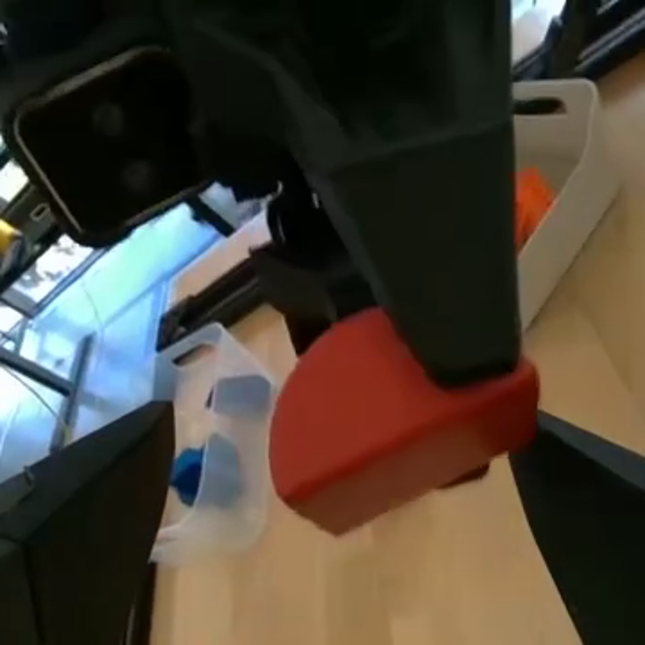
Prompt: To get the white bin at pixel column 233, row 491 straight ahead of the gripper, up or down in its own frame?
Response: Down.

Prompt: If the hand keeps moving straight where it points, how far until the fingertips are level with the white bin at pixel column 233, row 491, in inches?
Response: 12.1 inches.

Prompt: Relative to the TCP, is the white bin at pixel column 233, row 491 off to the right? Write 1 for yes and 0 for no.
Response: 0

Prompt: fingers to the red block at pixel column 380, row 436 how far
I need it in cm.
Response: 2.4 centimetres.

